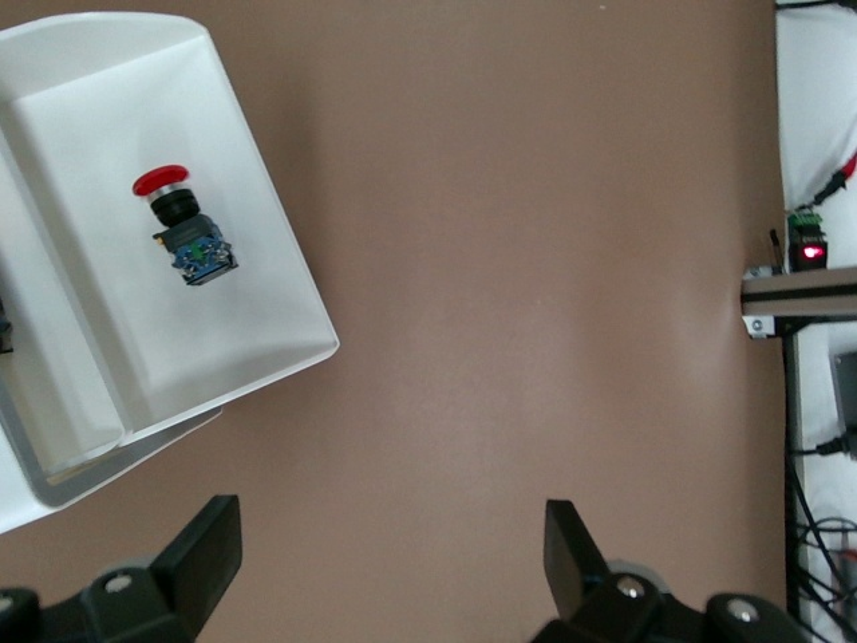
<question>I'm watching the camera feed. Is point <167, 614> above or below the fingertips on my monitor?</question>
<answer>In the shot, point <167, 614> is below the fingertips.</answer>
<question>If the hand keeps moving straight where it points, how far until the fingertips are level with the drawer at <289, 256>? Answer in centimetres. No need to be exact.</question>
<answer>About 23 centimetres along the axis.</answer>
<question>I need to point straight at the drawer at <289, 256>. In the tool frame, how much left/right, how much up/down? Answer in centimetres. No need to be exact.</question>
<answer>It's 9 centimetres left and 8 centimetres up in the gripper's frame.</answer>
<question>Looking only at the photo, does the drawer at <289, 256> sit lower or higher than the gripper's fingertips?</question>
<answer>In the photo, the drawer at <289, 256> appears higher than the gripper's fingertips.</answer>
